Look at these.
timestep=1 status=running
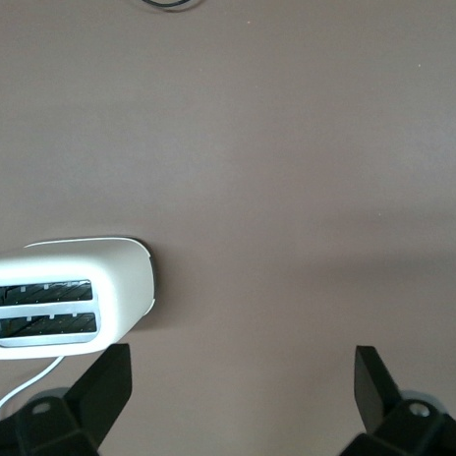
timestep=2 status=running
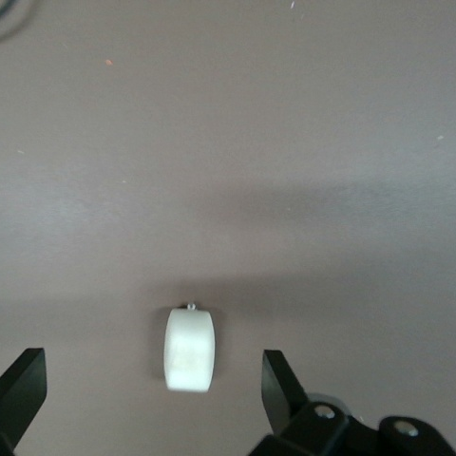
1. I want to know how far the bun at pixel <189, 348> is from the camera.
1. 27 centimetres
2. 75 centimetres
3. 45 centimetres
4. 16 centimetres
1. 27 centimetres
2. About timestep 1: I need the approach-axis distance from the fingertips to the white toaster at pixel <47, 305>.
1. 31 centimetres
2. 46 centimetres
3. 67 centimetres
1. 31 centimetres
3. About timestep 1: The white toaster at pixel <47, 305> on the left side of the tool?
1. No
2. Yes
2. Yes
